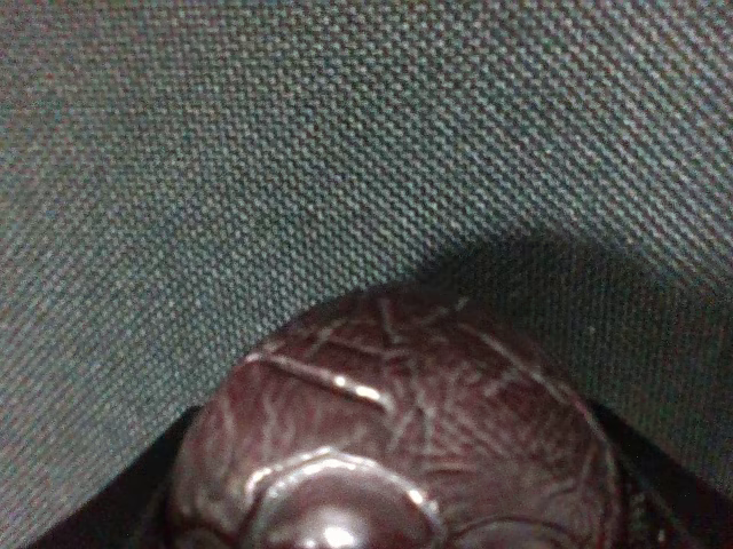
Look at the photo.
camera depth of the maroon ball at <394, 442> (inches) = 3.0
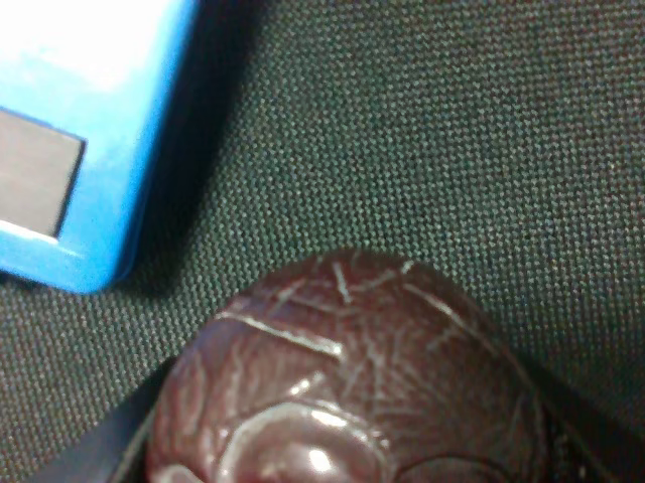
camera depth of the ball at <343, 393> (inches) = 3.0
